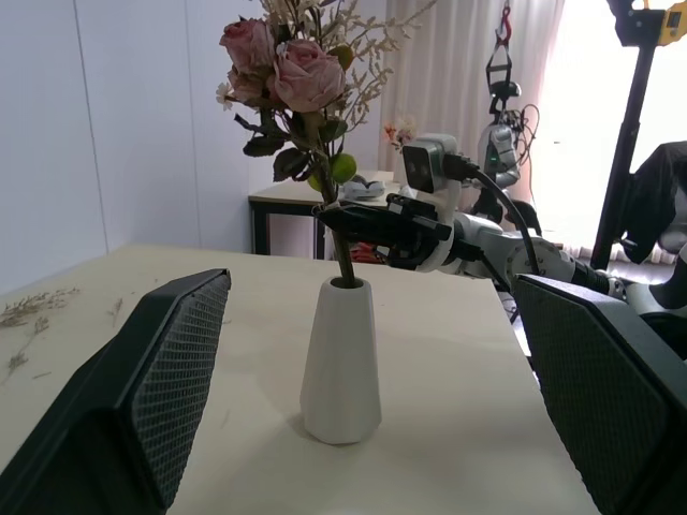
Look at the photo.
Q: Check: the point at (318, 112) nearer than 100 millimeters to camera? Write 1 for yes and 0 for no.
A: 0
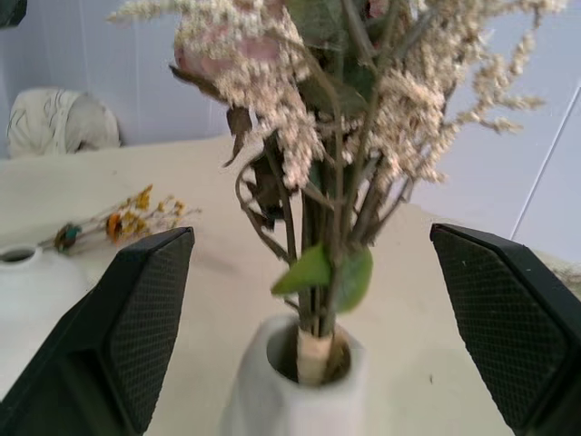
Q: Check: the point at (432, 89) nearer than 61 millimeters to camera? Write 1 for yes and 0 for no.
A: 0
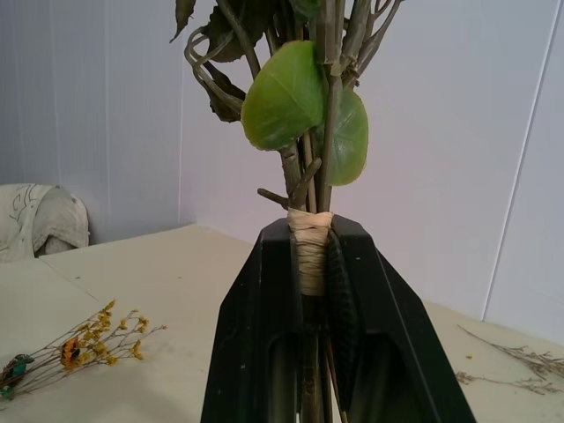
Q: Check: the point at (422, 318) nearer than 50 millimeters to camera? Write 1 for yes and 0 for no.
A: 0
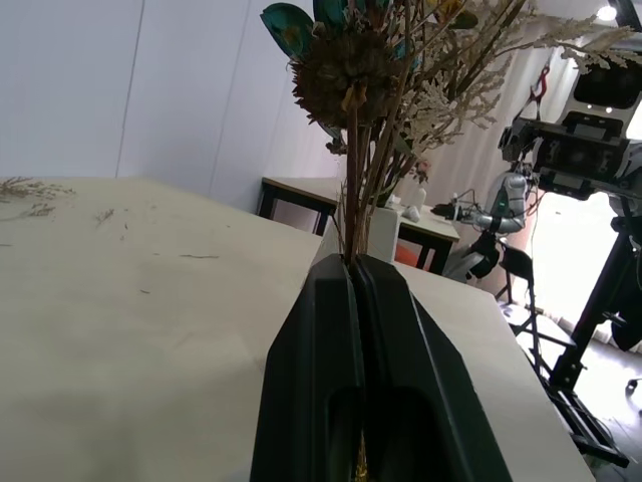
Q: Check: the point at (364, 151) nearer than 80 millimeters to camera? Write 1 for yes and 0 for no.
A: 0
